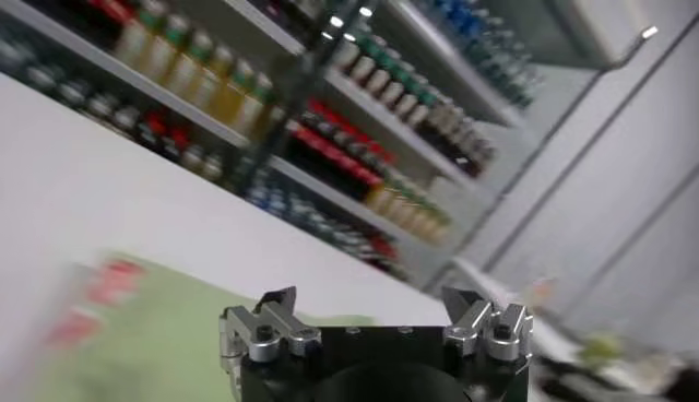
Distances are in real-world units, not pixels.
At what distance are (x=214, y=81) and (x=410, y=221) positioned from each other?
3.095 feet

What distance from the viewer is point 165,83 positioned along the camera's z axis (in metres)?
1.094

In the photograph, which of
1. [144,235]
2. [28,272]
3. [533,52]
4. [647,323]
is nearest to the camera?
[28,272]

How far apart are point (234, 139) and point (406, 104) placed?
0.661 m

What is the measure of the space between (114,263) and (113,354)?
0.287ft

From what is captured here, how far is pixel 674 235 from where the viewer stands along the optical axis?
3.272m

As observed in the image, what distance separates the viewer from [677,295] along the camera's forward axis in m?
3.355

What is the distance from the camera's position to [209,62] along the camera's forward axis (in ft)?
3.673

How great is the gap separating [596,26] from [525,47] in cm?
34.3

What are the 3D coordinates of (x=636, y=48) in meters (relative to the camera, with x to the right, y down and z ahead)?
(1.142, -0.630, 1.423)

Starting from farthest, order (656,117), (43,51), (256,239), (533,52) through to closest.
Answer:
(656,117) → (533,52) → (43,51) → (256,239)

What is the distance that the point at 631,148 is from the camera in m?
2.745

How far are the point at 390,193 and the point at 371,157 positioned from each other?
17.9 cm

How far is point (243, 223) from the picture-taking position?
490 mm

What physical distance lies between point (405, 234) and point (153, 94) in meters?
1.070

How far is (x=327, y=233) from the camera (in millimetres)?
1491

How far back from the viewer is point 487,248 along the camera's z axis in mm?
2754

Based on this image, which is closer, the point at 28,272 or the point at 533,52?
the point at 28,272

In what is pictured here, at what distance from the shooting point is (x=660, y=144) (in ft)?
9.182

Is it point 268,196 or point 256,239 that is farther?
point 268,196

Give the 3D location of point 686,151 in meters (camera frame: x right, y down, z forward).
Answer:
(2.715, -0.448, 2.880)

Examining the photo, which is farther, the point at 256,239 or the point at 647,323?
the point at 647,323

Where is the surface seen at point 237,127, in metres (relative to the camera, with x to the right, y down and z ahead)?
(-0.375, -0.266, 1.201)
